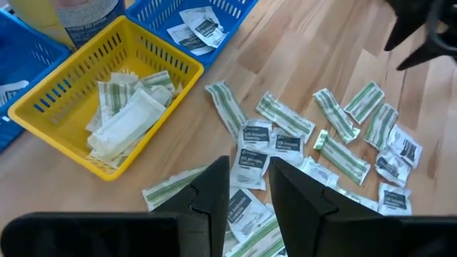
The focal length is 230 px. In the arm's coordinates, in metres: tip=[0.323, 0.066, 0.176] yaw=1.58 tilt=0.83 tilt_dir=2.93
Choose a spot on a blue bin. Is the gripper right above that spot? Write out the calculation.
Blue bin: pixel (154, 13)
Where the gripper would land: (204, 211)
Gap right in the picture ~ -0.084 m
Gap up in the picture ~ 0.238 m
Picture right, in the arm's axes = (cos(yaw), sin(yaw)) = (cos(1.58), sin(1.58)) = (-0.009, 1.000)
Picture up, in the arm's axes = (-sin(yaw), cos(yaw)) = (-1.000, -0.009)
Move = gap right * picture right + gap up * picture up = -0.084 * (-0.009, 1.000) + 0.238 * (-1.000, -0.009) = (-0.237, -0.086) m
New position = tip + move = (0.323, 0.066) + (-0.237, -0.086) = (0.086, -0.020) m
Distance to move = sqrt((-0.237)**2 + (-0.086)**2) = 0.252 m
Lined up (within 0.02 m)? 0.252 >= 0.02, so no
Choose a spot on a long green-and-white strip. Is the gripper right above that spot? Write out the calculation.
Long green-and-white strip: pixel (354, 167)
Where the gripper would land: (204, 211)
Gap right in the picture ~ 0.206 m
Gap up in the picture ~ 0.062 m
Picture right, in the arm's axes = (cos(yaw), sin(yaw)) = (cos(1.58), sin(1.58)) = (-0.009, 1.000)
Picture up, in the arm's axes = (-sin(yaw), cos(yaw)) = (-1.000, -0.009)
Move = gap right * picture right + gap up * picture up = 0.206 * (-0.009, 1.000) + 0.062 * (-1.000, -0.009) = (-0.064, 0.205) m
New position = tip + move = (0.323, 0.066) + (-0.064, 0.205) = (0.259, 0.271) m
Distance to move = sqrt((-0.064)**2 + 0.205**2) = 0.215 m
Lined up (within 0.02 m)? 0.215 >= 0.02, so no
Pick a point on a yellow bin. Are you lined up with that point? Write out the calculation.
Yellow bin: pixel (54, 110)
Where the gripper would land: (204, 211)
Gap right in the picture ~ -0.165 m
Gap up in the picture ~ 0.093 m
Picture right, in the arm's axes = (cos(yaw), sin(yaw)) = (cos(1.58), sin(1.58)) = (-0.009, 1.000)
Picture up, in the arm's axes = (-sin(yaw), cos(yaw)) = (-1.000, -0.009)
Move = gap right * picture right + gap up * picture up = -0.165 * (-0.009, 1.000) + 0.093 * (-1.000, -0.009) = (-0.092, -0.166) m
New position = tip + move = (0.323, 0.066) + (-0.092, -0.166) = (0.231, -0.100) m
Distance to move = sqrt((-0.092)**2 + (-0.166)**2) = 0.190 m
Lined up (within 0.02 m)? 0.190 >= 0.02, so no
